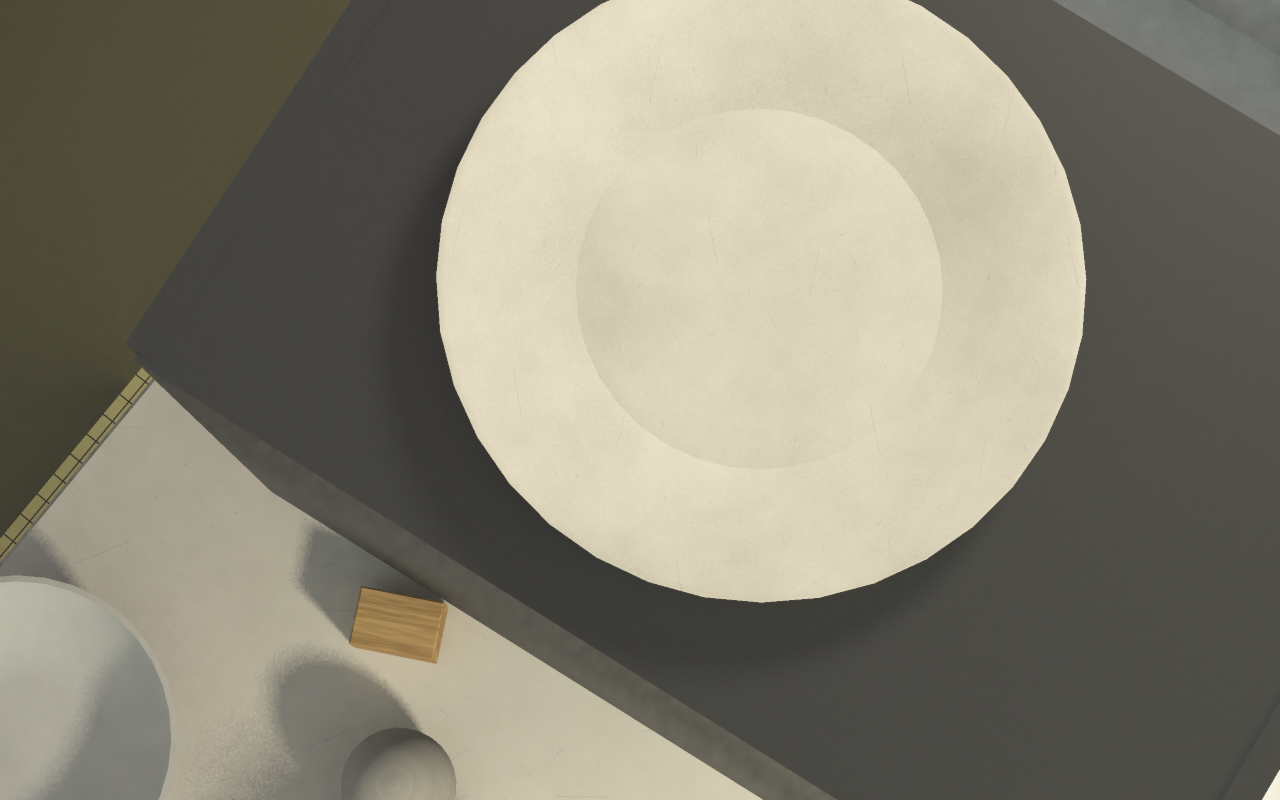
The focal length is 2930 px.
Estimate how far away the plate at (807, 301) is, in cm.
107.0
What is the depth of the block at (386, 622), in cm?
144.9
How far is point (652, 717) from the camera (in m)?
1.34
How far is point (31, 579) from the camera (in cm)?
144.8
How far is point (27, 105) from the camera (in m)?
1.59
